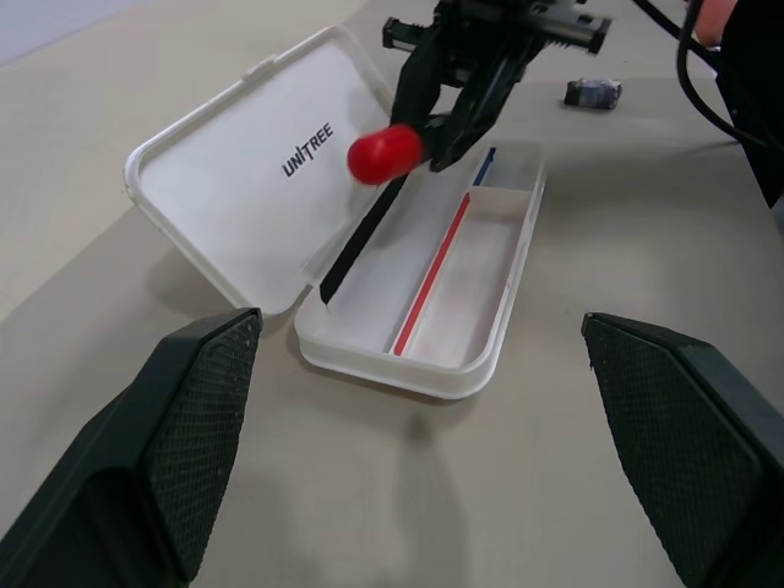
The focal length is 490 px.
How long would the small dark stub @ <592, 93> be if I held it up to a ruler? 3.9 centimeters
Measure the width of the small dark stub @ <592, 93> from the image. 2.2 centimeters
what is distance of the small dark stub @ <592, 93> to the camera 36.3 centimeters
